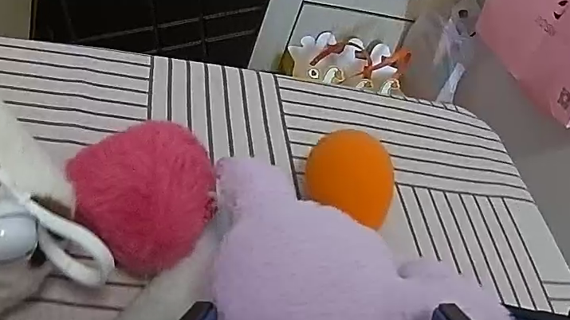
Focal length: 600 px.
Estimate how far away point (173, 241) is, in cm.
19.5
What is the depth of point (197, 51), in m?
0.84
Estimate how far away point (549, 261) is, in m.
0.30
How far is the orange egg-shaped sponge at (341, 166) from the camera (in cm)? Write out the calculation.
Physical size ≈ 3.9 cm
Edge pixels: (310, 152), (393, 191)
Size in the image = √((393 − 310)² + (191 − 152)²) = 92 px
Depth = focal length × physical size / size in the image = 600 × 3.9 / 92 = 25.4 cm
